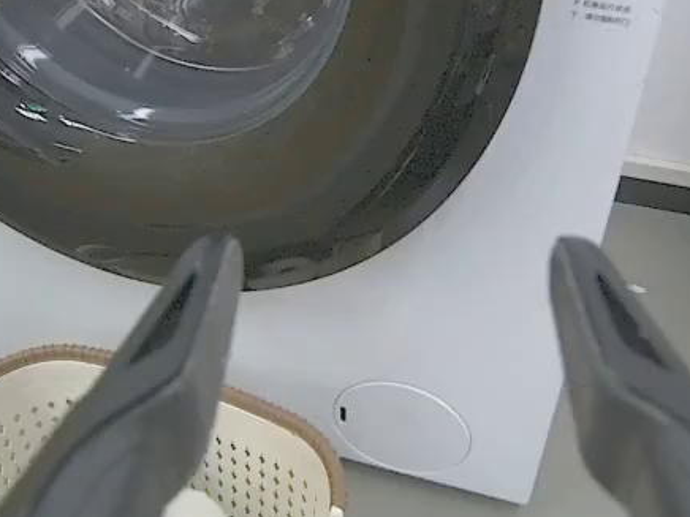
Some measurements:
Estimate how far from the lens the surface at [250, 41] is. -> About 0.492 m
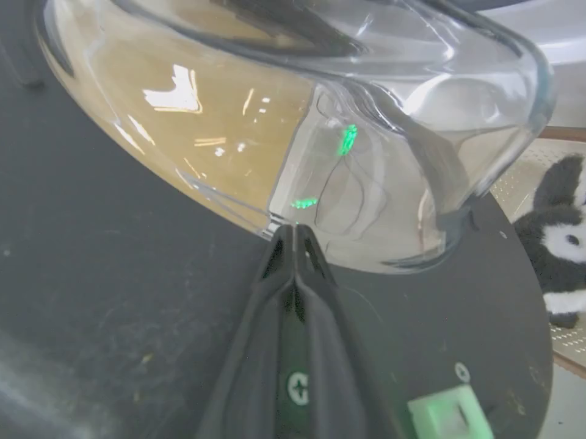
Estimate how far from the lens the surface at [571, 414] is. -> About 0.392 m
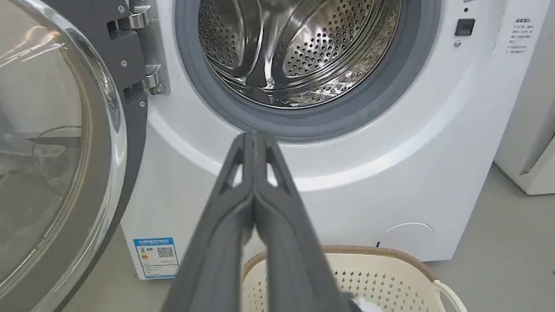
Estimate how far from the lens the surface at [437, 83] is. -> About 0.484 m
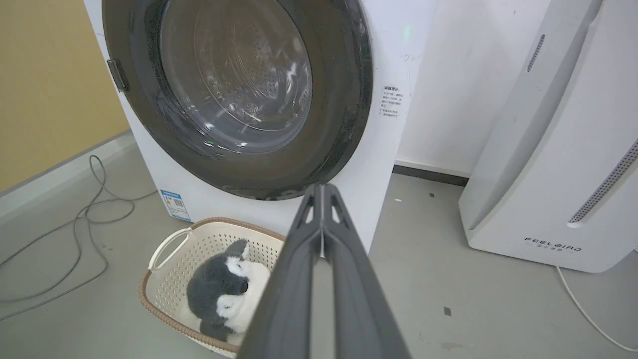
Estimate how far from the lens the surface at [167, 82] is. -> About 0.484 m
